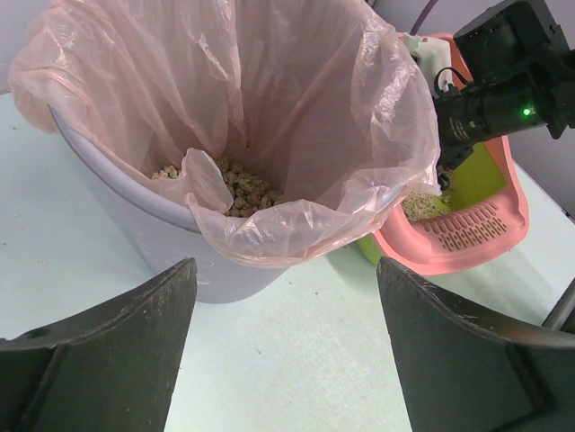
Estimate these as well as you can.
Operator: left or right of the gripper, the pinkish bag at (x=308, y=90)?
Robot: From what I can see, right.
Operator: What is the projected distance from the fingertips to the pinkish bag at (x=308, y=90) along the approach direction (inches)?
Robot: Approx. 8.9 in.
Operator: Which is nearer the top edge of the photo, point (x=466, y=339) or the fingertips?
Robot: The fingertips are closer to the top edge than point (x=466, y=339).
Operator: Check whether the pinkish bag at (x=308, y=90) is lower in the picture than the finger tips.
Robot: No.
